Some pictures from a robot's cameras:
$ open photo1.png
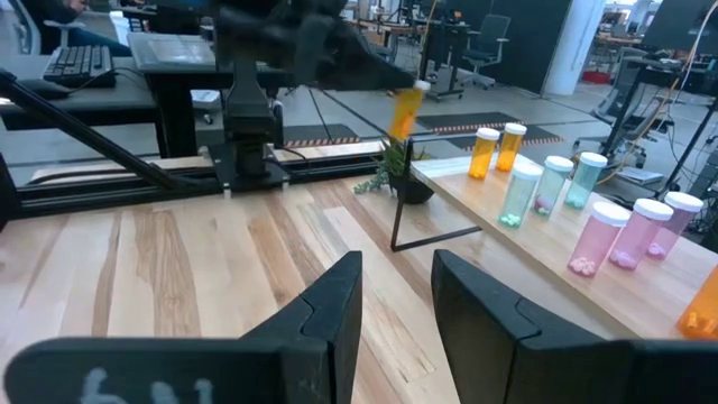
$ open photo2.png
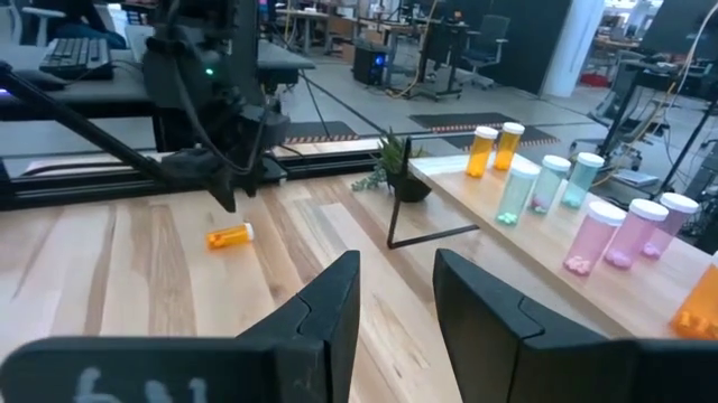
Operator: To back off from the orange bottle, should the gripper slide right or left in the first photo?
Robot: Left.
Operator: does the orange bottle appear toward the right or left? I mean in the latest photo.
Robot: Right.
